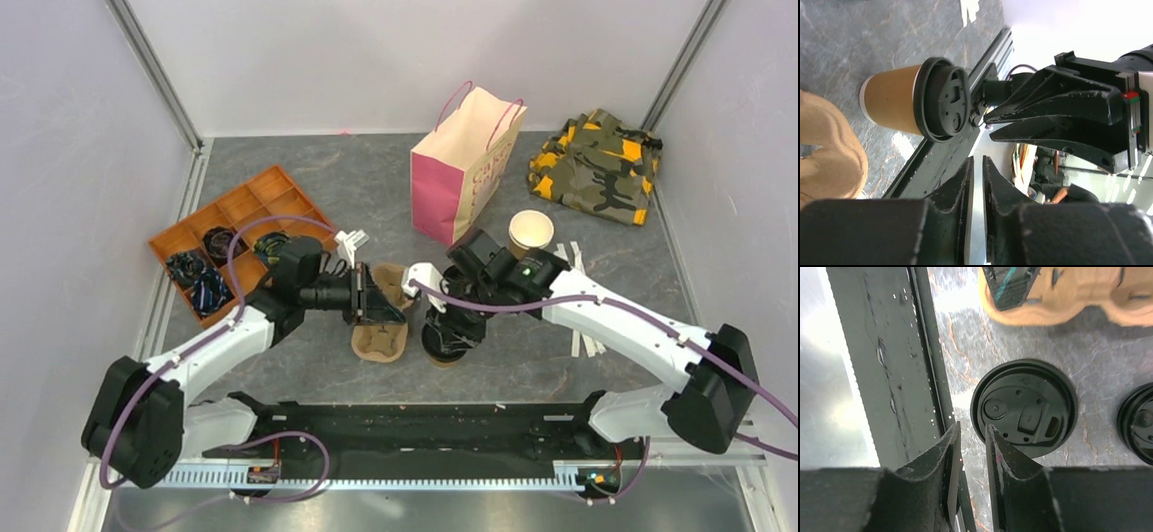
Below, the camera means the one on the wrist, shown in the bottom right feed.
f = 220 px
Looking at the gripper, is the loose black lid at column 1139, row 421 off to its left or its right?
right
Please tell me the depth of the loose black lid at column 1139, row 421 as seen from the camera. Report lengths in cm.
22.5
